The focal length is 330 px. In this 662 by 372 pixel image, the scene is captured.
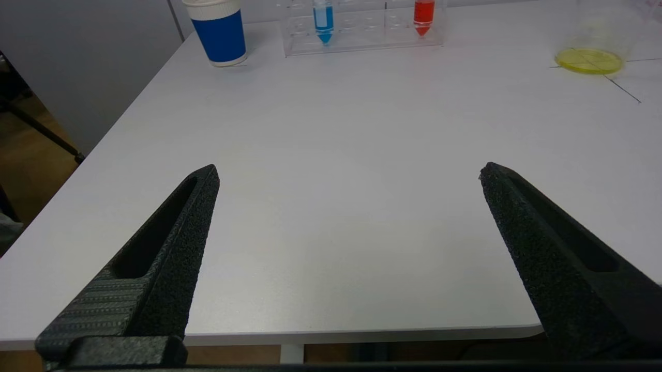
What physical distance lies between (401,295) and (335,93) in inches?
11.22

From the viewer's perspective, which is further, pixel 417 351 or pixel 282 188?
pixel 282 188

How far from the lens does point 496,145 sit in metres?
0.34

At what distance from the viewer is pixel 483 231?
0.26 m

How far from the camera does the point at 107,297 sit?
0.07 meters

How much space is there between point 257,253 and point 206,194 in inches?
6.58

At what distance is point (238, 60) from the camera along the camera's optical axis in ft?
1.70

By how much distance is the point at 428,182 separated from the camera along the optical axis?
30.6cm

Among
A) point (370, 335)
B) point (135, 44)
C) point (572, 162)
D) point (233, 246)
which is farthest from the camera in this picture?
point (135, 44)

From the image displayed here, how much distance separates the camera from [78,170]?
0.37 meters

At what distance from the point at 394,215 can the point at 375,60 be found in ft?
0.96

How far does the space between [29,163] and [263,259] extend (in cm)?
211.4

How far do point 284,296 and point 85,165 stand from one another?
296 mm

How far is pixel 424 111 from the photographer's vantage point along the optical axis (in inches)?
15.25

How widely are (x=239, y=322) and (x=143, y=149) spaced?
258 mm

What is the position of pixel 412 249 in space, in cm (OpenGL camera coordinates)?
(6.6, -5.1, -25.7)

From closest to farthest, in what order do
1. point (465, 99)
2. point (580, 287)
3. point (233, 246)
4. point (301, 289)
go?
point (580, 287) → point (301, 289) → point (233, 246) → point (465, 99)

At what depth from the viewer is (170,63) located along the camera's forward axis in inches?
21.47

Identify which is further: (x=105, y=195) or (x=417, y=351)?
(x=105, y=195)

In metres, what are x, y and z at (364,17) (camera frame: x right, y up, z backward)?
(0.066, 0.295, -0.591)

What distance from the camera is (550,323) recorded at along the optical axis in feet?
0.27

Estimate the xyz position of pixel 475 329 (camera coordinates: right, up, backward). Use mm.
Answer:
(95, -93, -212)

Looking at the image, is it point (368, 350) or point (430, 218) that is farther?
point (430, 218)
